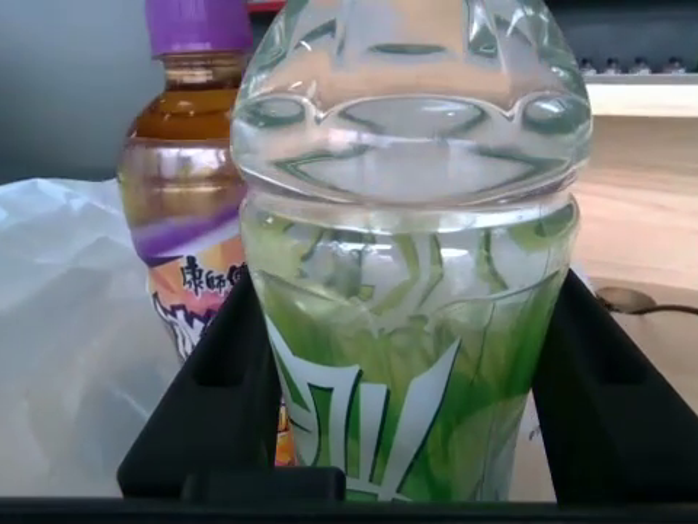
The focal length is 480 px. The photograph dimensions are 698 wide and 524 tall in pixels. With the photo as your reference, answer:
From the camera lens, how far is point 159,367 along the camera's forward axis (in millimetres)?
265

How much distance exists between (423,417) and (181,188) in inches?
3.82

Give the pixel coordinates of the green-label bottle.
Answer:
(406, 131)

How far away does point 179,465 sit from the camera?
0.067 metres

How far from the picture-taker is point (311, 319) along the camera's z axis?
3.12 inches

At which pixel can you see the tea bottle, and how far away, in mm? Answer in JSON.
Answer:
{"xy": [181, 189], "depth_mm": 140}

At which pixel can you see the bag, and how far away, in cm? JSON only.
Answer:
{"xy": [21, 320], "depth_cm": 21.7}

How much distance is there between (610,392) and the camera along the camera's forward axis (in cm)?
7.5

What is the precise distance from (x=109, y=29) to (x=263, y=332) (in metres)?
0.408

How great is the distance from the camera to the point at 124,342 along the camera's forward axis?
0.255 m

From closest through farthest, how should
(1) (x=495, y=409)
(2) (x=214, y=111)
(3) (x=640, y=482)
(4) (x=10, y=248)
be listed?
(3) (x=640, y=482) → (1) (x=495, y=409) → (2) (x=214, y=111) → (4) (x=10, y=248)

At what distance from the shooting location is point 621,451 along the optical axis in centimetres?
6.5

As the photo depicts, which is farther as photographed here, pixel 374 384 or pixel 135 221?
pixel 135 221

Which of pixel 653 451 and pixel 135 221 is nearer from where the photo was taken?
pixel 653 451

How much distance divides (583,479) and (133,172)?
14.3cm

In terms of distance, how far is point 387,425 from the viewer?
0.084 metres

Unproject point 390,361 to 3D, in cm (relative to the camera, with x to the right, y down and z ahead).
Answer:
(0.7, 1.6, 7.9)

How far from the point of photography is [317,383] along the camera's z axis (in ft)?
0.277

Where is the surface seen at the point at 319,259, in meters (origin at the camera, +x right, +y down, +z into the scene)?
(-0.005, 0.000, 0.075)

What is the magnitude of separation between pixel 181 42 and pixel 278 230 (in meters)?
0.093
